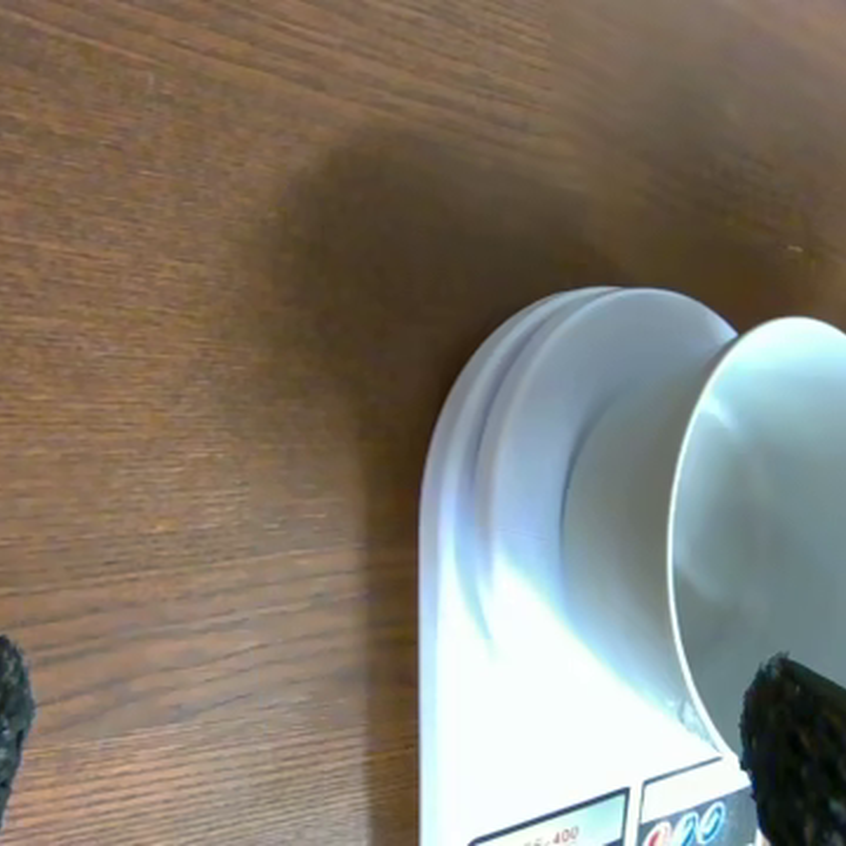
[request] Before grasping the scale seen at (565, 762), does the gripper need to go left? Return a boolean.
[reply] false
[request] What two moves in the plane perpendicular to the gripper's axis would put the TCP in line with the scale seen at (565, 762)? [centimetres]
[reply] 5.0 centimeters right and 12.0 centimeters down
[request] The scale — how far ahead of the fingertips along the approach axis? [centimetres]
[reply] 9.0 centimeters
